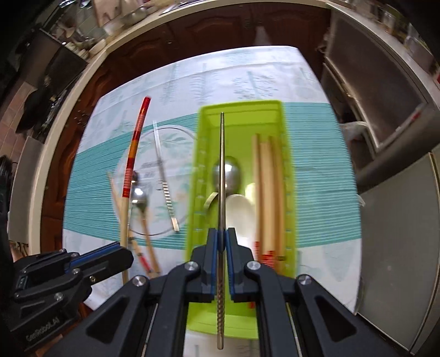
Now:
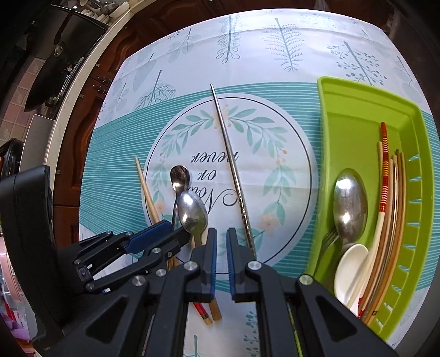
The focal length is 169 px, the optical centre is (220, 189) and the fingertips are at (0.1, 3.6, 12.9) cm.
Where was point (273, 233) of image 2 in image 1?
[184, 202]
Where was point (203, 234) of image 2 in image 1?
[146, 211]
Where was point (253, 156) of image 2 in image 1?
[173, 160]
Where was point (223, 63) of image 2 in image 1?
[163, 104]
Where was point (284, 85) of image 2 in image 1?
[195, 115]
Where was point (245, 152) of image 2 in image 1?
[169, 158]
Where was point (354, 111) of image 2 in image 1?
[234, 121]
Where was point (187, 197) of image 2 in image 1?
[138, 189]
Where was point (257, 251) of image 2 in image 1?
[175, 215]
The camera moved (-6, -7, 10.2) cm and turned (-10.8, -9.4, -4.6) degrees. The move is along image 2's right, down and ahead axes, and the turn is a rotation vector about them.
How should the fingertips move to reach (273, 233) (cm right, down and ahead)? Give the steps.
In image 1: (184, 202)
Lens distortion: small
With the camera's turn undone = (184, 202) rotated by (10.8, 9.4, 4.6) degrees = (213, 168)
Disparity in y = 168 − 233 = -65 px
Pixels from centre = 168 − 189 = -21 px
Depth = (focal length × move down − pixels from centre × move ahead) / disparity = (169 × (-7) − (-21) × 10.2) / (-65) = (-1183 − (-214.2)) / (-65) = -968.8 / (-65) = 14.9 cm
Right of the camera ≈ 4.9 cm
Down from the camera ≈ 4.1 cm
Offset = (right, down, depth) − fingertips = (4.9, 4.1, 14.9) − (0.1, 3.6, 12.9) = (4.8, 0.5, 2.0) cm
Would the fingertips close on that exact spot? no
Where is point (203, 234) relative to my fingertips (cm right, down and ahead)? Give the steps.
In image 1: (146, 211)
Lens distortion: small
With the camera's turn undone = (146, 211) rotated by (10.8, 9.4, 4.6) degrees = (177, 174)
Disparity in y = 174 − 234 = -60 px
Pixels from centre = 174 − 189 = -15 px
Depth = (focal length × move down − pixels from centre × move ahead) / disparity = (169 × (-7) − (-15) × 10.2) / (-60) = (-1183 − (-153)) / (-60) = -1030 / (-60) = 17.2 cm
Right of the camera ≈ -1.8 cm
Down from the camera ≈ 4.8 cm
Offset = (right, down, depth) − fingertips = (-1.8, 4.8, 17.2) − (0.1, 3.6, 12.9) = (-1.9, 1.2, 4.3) cm
Would the fingertips close on that exact spot? no
